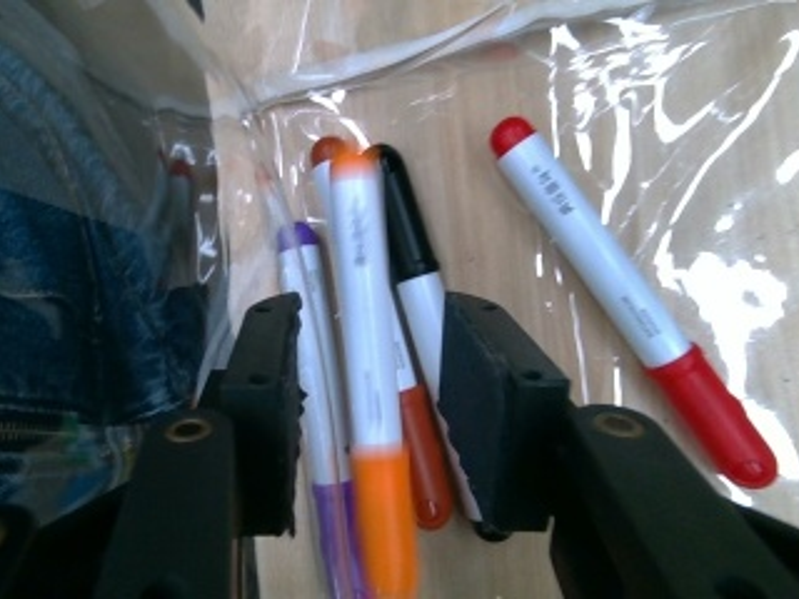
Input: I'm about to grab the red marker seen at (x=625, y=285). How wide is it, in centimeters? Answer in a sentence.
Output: Width-wise, the red marker seen at (x=625, y=285) comes in at 1.4 centimeters.
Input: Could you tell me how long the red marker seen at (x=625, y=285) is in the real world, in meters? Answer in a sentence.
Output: The estimate for the length of the red marker seen at (x=625, y=285) is 0.135 meters.
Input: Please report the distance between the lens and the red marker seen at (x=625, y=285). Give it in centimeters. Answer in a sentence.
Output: The camera sees the red marker seen at (x=625, y=285) at a depth of 16.6 centimeters.
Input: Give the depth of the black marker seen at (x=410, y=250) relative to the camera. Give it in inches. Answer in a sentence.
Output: Along the camera's viewing axis, the black marker seen at (x=410, y=250) is 6.9 inches out.
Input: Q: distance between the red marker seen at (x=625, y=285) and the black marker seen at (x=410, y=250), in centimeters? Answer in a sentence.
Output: The segment joining the red marker seen at (x=625, y=285) and the black marker seen at (x=410, y=250) has a length of 6.6 centimeters.
